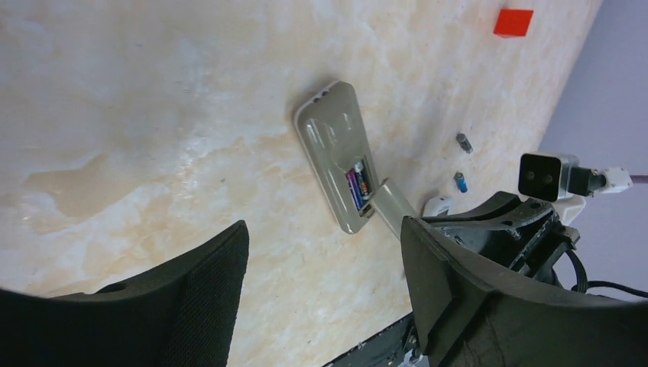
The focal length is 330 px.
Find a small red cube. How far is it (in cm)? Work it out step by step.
Location: (513, 21)
Edge pixels: (497, 23), (529, 23)
Size in the image = 529 - 497 = 32 px
Physical size ≈ 3.2 cm
Depth = focal length * physical size / size in the image = 330 * 3.2 / 32 = 33.0 cm
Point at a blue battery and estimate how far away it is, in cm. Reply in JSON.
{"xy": [460, 180], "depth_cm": 44.4}
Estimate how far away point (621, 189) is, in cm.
27.4
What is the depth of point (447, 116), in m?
0.365
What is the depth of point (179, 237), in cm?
19.6
